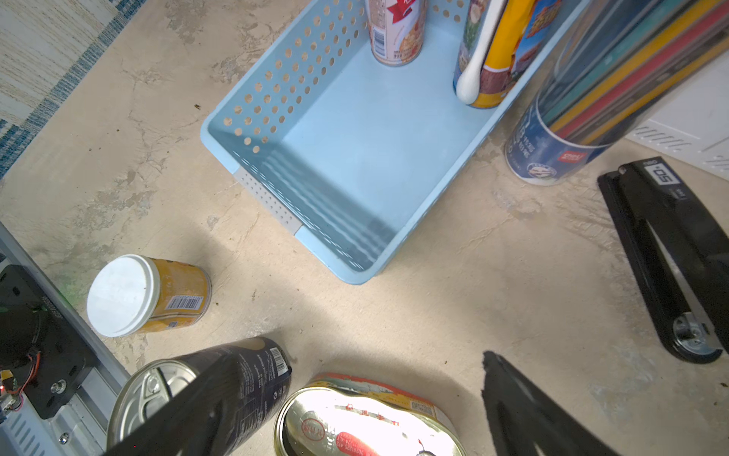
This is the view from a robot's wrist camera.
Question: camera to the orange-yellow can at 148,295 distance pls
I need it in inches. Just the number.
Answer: 8.8

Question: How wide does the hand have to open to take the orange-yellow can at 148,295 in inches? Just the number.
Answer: 2.6

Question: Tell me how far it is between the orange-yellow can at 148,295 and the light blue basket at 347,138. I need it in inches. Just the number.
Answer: 9.7

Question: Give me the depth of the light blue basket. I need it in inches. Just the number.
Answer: 12.2

